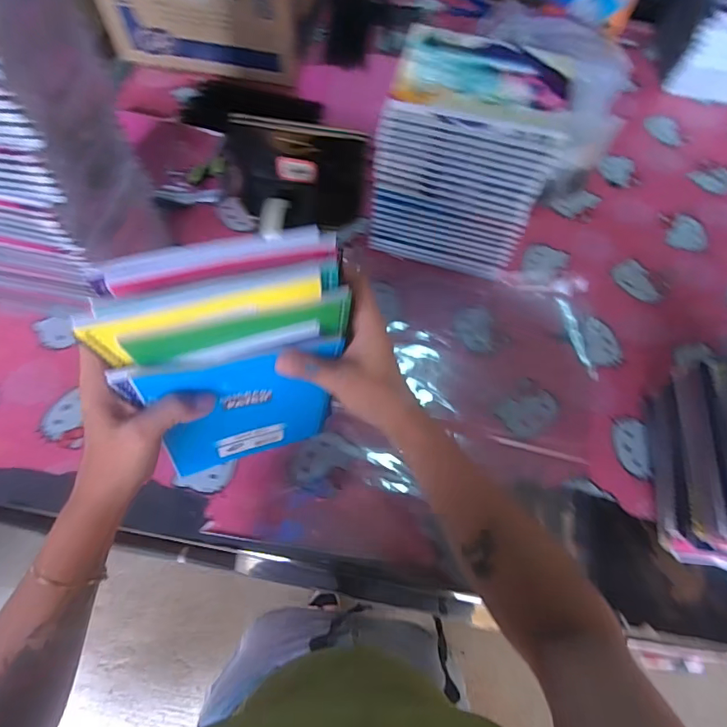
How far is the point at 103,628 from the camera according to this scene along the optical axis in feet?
4.08

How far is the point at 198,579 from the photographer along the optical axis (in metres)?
1.33

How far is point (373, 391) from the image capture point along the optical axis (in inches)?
14.19

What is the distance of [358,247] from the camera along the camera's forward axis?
73.1 centimetres

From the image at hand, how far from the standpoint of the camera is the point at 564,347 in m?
0.65

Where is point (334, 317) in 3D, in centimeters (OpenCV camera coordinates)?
(-2.0, -3.2, 32.5)

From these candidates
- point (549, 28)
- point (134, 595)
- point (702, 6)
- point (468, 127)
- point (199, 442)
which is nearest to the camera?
point (199, 442)

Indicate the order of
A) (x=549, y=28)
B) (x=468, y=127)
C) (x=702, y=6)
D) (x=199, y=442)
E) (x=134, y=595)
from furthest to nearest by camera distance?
(x=134, y=595)
(x=702, y=6)
(x=549, y=28)
(x=468, y=127)
(x=199, y=442)

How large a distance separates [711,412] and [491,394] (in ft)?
0.80

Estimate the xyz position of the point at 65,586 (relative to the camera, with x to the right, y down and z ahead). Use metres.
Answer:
(-0.215, 0.161, 0.335)

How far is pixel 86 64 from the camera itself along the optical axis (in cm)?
44.0

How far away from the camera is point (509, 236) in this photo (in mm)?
634

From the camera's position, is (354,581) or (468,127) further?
(354,581)

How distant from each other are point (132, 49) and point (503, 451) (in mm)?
981

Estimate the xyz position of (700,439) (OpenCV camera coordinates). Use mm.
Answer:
(372, 84, 515)

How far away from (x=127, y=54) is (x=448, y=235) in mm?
729

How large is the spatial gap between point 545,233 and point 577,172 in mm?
104

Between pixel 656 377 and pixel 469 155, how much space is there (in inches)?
15.69

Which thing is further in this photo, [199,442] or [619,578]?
[619,578]

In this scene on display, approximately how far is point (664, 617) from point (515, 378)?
0.32 meters

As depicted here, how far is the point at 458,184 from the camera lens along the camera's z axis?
0.60 meters

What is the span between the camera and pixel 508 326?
67.7 centimetres

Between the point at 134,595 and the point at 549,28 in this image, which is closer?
the point at 549,28
